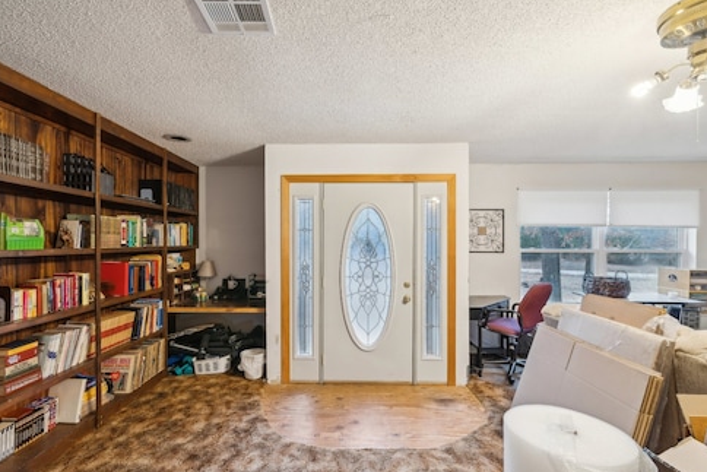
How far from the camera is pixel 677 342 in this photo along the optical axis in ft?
6.19

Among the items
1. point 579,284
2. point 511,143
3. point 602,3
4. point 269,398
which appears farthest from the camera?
point 579,284

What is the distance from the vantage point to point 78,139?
8.60 feet

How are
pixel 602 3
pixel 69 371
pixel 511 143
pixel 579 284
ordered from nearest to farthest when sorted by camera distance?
pixel 602 3 → pixel 69 371 → pixel 511 143 → pixel 579 284

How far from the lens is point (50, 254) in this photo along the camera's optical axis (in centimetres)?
211

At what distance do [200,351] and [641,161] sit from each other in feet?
18.1

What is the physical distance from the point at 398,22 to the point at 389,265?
216 cm

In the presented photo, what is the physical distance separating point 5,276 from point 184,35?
192 cm

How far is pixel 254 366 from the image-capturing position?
320 centimetres

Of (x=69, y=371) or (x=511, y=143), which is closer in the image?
(x=69, y=371)

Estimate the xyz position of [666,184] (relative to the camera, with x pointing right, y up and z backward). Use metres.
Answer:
(3.75, 0.59, -4.24)

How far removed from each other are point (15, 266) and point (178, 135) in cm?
155

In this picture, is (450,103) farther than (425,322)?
No

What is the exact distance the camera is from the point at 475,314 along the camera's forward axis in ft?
12.6

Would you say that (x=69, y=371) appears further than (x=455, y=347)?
No

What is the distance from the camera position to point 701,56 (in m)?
1.52

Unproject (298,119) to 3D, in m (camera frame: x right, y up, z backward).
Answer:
(-0.44, 0.90, -2.63)

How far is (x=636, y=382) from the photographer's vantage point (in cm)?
167

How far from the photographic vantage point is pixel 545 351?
2.27m

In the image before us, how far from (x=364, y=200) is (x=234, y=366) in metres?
2.26

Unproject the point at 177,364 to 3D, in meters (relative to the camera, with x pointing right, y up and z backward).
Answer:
(-1.88, -1.38, -3.37)

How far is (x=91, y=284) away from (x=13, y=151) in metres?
1.06

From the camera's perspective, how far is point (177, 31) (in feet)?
5.05
